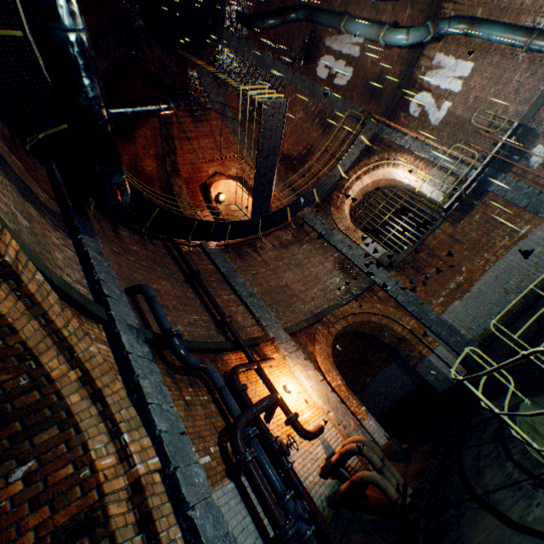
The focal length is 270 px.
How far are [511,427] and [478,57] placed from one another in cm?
1250

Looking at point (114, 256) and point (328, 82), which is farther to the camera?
point (328, 82)

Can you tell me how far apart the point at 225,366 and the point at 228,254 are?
19.3 feet

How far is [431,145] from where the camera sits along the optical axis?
1152cm

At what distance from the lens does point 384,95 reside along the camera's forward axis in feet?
41.8

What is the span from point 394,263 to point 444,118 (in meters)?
6.28

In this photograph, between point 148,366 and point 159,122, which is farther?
point 159,122

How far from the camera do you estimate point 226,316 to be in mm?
7535

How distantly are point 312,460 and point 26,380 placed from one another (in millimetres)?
5771

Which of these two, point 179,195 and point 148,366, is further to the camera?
point 179,195

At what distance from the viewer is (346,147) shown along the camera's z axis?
1412 cm

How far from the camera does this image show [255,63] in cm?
1394

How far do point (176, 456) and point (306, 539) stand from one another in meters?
2.57

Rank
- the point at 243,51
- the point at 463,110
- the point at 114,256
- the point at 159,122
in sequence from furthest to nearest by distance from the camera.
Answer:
the point at 243,51, the point at 159,122, the point at 463,110, the point at 114,256

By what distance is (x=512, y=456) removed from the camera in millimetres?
3943

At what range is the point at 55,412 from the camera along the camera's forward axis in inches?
89.1

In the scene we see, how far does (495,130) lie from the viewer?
9.23 meters

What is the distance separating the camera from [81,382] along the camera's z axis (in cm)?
260

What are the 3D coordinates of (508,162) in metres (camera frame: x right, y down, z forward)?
(8.70, -4.02, 10.00)

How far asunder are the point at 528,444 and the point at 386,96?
556 inches

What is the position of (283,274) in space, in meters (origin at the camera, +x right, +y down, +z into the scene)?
(0.49, 0.13, 11.59)

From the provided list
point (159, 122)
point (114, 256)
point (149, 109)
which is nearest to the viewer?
point (114, 256)

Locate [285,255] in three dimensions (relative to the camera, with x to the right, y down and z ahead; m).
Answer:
(0.60, -0.76, 12.44)
